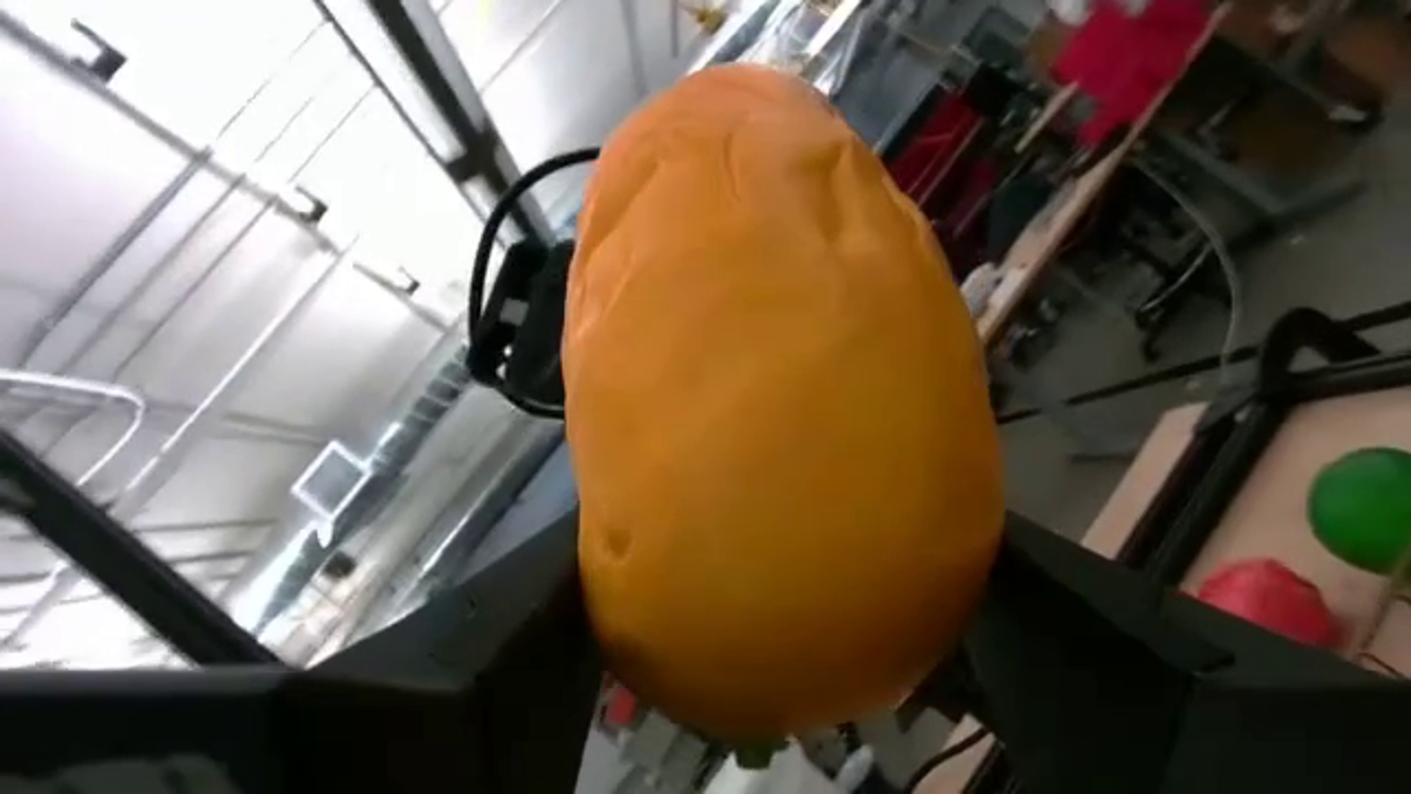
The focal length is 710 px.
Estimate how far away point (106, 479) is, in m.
2.800
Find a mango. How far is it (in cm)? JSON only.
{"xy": [777, 398], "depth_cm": 7.3}
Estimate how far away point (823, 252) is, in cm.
7.5
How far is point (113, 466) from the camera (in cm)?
278.1
